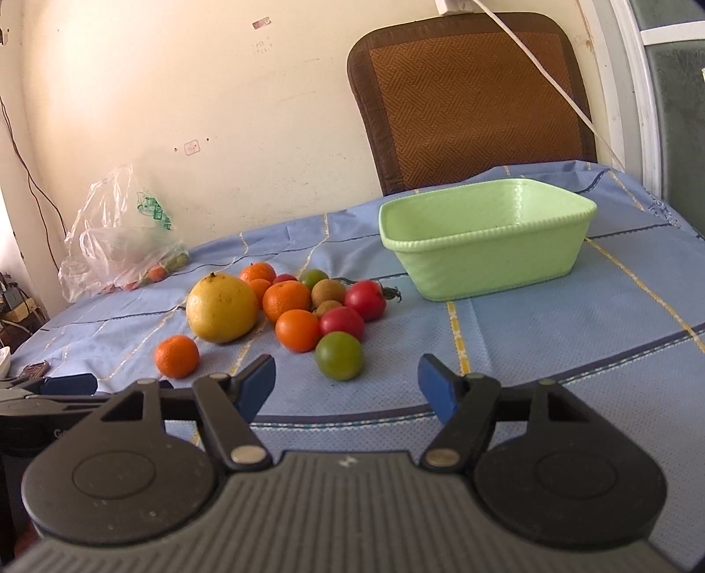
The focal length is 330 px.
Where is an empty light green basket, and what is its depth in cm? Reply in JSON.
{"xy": [485, 240], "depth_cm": 19.5}
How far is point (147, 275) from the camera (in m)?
0.543
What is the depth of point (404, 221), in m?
0.352
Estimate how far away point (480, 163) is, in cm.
46.2
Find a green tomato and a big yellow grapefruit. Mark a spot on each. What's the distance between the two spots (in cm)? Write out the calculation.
Green tomato: pixel (338, 355), depth ≈ 18.5 cm
Big yellow grapefruit: pixel (221, 307), depth ≈ 24.8 cm
Difference in the image plane ≈ 9.6 cm
Depth difference = 24.8 − 18.5 = 6.3 cm
Distance = √(difference in the image plane² + depth difference²) = √(9.6² + 6.3²) = 11.5 cm
